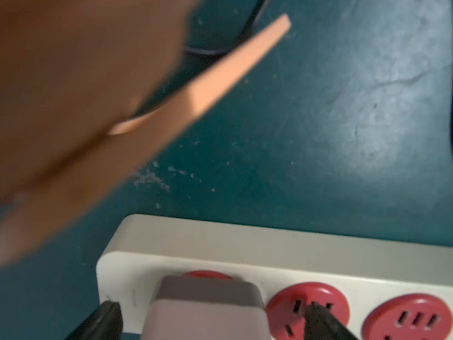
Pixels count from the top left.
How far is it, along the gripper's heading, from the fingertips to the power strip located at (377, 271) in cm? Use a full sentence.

For the fingertips to be even with the power strip located at (377, 271), the arm must advance 1.0 cm.

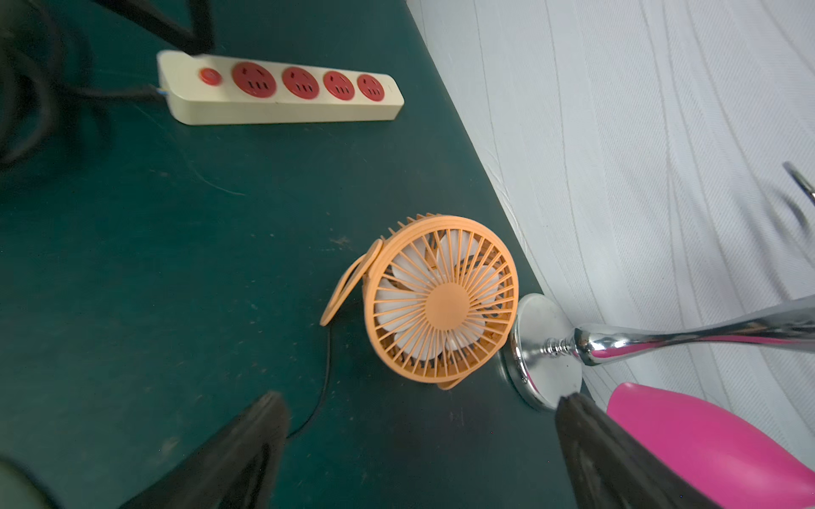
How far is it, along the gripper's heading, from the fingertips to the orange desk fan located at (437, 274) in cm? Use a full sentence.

For the fingertips to be even with the orange desk fan located at (437, 274), the arm must advance 14.1 cm.

